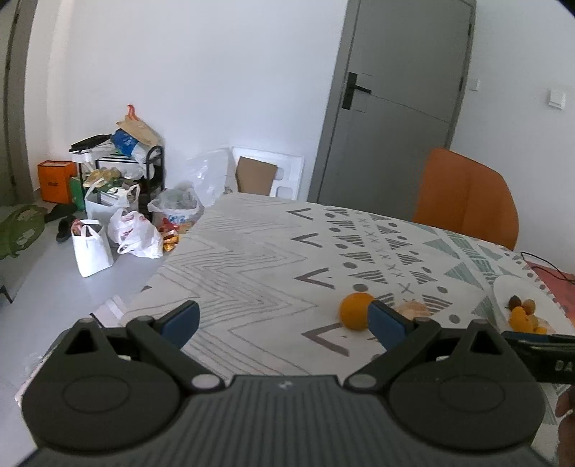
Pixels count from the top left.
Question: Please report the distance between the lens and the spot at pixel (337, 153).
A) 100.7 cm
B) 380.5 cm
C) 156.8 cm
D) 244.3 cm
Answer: C)

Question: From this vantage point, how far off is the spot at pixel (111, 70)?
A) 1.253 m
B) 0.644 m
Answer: A)

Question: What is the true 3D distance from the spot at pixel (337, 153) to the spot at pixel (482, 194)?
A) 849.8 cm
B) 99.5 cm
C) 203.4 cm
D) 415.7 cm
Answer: B)

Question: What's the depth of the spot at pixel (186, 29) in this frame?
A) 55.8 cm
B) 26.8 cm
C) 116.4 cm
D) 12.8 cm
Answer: C)

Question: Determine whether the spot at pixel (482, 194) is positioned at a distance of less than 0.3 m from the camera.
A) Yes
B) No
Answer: B)

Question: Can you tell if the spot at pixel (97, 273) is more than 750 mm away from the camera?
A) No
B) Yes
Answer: B)

